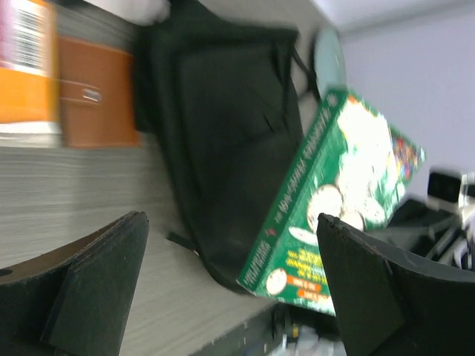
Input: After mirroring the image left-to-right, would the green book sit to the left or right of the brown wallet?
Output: left
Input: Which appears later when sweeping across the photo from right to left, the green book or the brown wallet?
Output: the brown wallet
